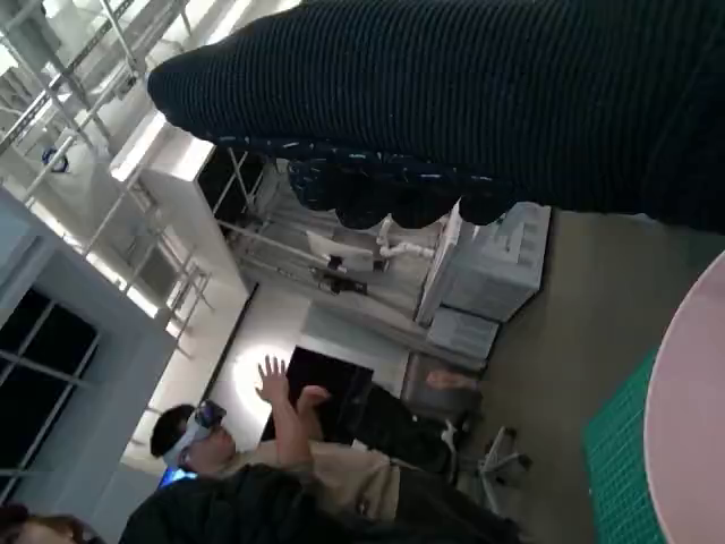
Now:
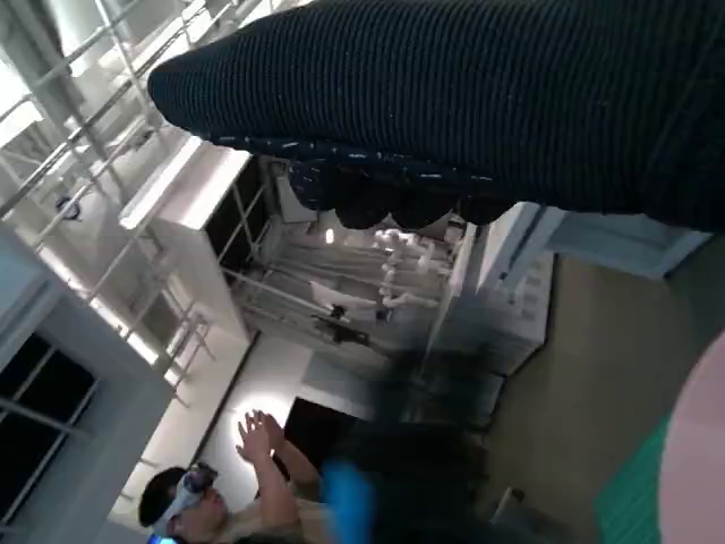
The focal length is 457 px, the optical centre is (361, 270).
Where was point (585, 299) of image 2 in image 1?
[581, 245]
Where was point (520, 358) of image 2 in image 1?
[516, 305]
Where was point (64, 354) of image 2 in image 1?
[64, 308]
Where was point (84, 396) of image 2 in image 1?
[87, 349]
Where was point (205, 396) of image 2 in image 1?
[207, 346]
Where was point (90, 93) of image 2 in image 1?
[67, 36]
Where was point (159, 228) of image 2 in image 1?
[150, 180]
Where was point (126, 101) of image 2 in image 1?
[106, 44]
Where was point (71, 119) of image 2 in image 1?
[50, 65]
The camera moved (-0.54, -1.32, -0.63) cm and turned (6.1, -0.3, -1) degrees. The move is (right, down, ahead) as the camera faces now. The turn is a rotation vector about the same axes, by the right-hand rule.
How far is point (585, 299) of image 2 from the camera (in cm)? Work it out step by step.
In image 1: (581, 245)
Lens distortion: small
Without the rotation = (581, 245) rotated by (-6.1, 0.3, 1) degrees = (584, 298)
Parallax in x = 584 − 585 = -1 px, too small to triangulate
Depth by eye ≈ 268.2 cm
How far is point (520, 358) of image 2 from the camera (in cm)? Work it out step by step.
In image 1: (516, 305)
Lens distortion: small
Without the rotation = (516, 305) rotated by (-6.1, 0.3, 1) degrees = (520, 357)
Parallax in y = 357 − 358 = -1 px, too small to triangulate
Depth by eye ≈ 342.4 cm
